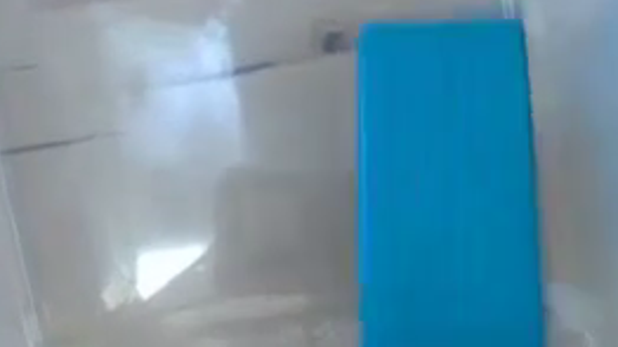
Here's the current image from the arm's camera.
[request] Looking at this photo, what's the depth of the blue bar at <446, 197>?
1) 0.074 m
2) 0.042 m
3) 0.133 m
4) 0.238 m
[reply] 3
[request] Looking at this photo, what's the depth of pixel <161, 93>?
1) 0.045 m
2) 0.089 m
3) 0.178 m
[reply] 3
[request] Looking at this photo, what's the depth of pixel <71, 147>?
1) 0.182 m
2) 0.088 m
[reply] 1
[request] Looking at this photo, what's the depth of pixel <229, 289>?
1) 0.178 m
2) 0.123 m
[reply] 1
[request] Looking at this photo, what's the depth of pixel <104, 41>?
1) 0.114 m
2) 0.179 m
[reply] 2
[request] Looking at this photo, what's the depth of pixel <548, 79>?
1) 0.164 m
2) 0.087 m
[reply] 1
